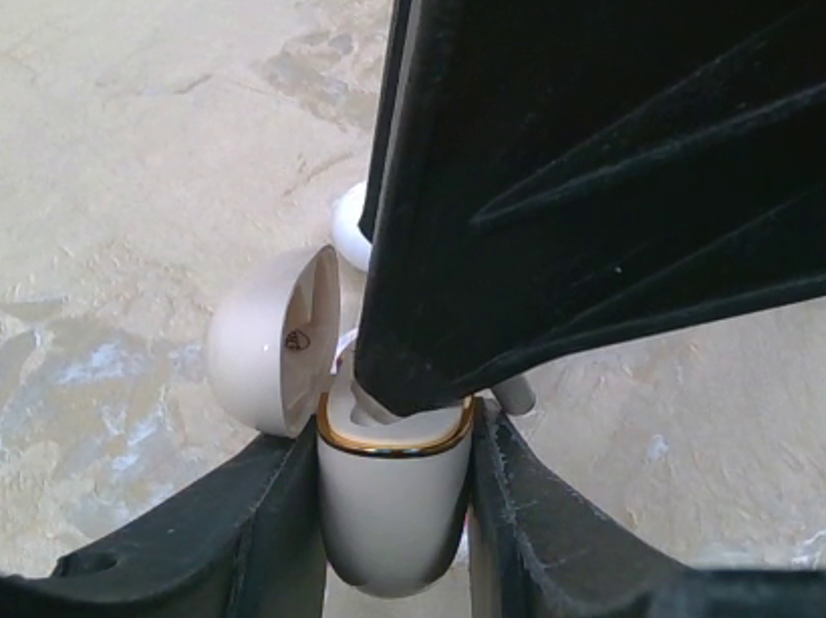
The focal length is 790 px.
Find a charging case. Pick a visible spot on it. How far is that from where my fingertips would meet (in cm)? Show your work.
Where the fingertips would meet: at (400, 424), depth ≈ 14.8 cm
Charging case: at (391, 508), depth ≈ 10.7 cm
Ahead = object depth − fingertip depth = 10.7 − 14.8 = -4.1 cm
Right of the fingertips ≈ 0.1 cm
Down from the fingertips ≈ 0.5 cm
Total distance = √(ahead² + right² + down²) = √((-4.1)² + 0.1² + 0.5²) = 4.1 cm
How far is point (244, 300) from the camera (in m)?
0.11
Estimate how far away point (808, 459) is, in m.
0.25
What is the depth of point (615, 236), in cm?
8.9
